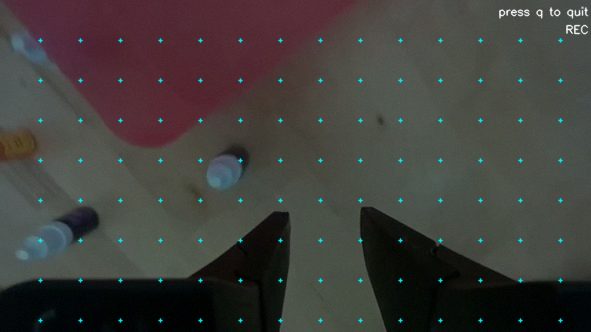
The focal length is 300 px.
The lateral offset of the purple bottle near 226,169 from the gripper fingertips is 5 centimeters left.
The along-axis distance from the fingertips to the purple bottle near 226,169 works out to 5 centimeters.
